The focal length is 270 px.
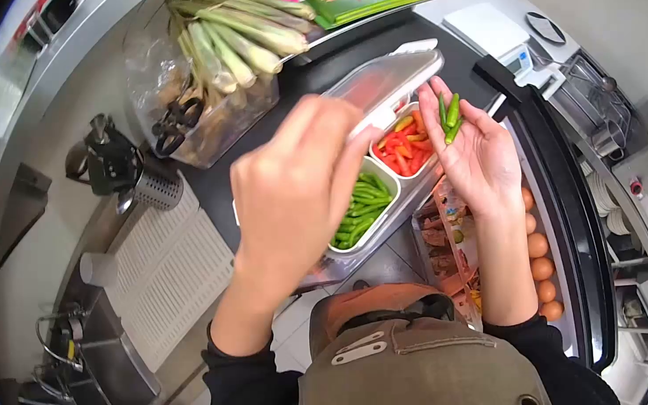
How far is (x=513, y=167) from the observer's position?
0.673 feet

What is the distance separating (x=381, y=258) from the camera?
1416mm

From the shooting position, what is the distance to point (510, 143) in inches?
8.10

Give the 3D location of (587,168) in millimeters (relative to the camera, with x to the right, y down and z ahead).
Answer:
(1148, -175, 761)

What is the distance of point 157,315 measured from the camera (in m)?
0.61

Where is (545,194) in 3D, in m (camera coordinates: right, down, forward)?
(0.351, -0.017, 0.326)

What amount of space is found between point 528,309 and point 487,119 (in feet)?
0.79

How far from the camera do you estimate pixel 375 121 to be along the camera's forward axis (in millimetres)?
174

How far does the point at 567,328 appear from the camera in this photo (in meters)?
0.28

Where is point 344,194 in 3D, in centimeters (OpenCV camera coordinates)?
(1.3, -0.5, 16.9)

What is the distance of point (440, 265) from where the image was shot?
2.922 ft

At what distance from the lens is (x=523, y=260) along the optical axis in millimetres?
233

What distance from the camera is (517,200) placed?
20.9 cm

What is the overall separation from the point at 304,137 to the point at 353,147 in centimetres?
4.2

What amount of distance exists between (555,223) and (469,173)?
0.25 m

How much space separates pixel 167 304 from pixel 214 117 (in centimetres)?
56.9

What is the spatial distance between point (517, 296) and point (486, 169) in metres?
0.17
